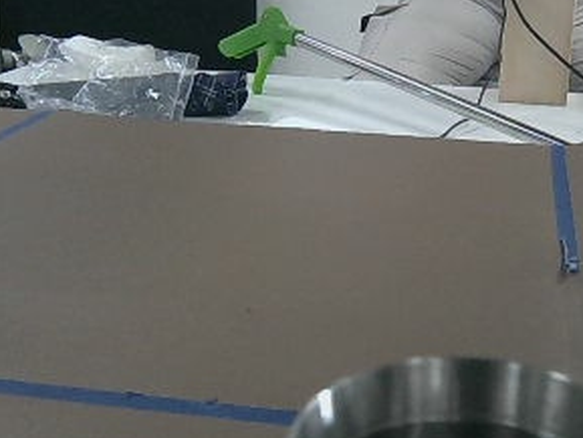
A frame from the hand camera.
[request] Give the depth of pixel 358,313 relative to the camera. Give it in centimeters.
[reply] 42.0cm
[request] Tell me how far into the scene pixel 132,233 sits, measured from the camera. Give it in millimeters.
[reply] 518mm
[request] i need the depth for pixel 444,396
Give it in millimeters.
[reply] 134mm
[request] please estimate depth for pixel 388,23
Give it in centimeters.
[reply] 157.5cm
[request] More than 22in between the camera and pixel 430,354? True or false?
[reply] false
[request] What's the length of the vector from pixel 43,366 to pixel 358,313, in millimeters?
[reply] 134mm
